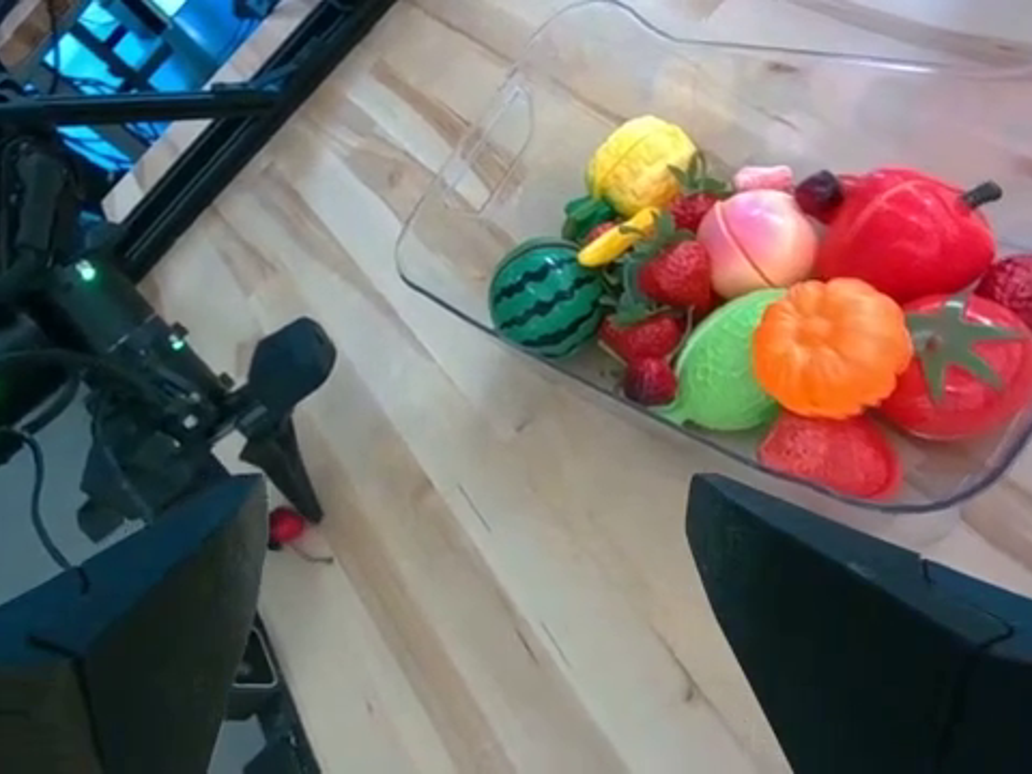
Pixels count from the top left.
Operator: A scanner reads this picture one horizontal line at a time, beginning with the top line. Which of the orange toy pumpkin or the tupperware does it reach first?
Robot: The tupperware
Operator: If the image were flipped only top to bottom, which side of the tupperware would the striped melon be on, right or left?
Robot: Left
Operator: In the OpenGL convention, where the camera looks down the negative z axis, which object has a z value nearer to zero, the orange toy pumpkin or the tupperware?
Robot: The orange toy pumpkin
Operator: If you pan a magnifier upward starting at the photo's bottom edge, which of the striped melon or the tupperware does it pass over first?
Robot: The striped melon
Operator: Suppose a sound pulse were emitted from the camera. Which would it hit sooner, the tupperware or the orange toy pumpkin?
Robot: The orange toy pumpkin
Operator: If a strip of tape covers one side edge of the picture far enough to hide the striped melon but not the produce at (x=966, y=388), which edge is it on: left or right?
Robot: Left
